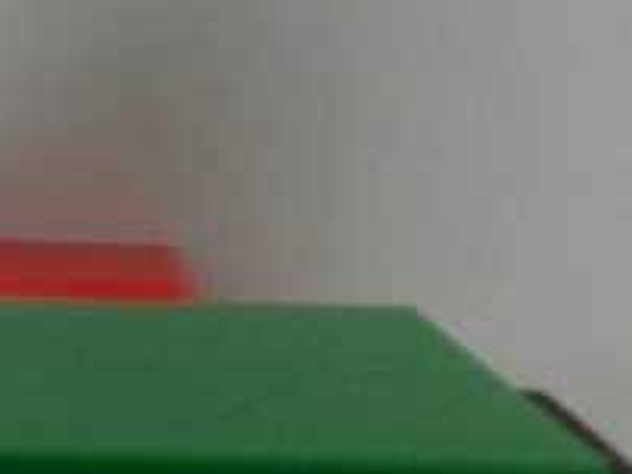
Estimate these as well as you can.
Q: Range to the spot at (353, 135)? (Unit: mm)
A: Approx. 252 mm
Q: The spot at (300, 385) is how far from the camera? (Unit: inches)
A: Approx. 5.2 in
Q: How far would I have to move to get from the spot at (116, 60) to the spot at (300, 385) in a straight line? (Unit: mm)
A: Approx. 126 mm
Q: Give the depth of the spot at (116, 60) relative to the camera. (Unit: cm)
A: Approx. 24.4 cm
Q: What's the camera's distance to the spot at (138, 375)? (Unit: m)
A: Approx. 0.129 m
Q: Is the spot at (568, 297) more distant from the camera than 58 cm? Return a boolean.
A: False
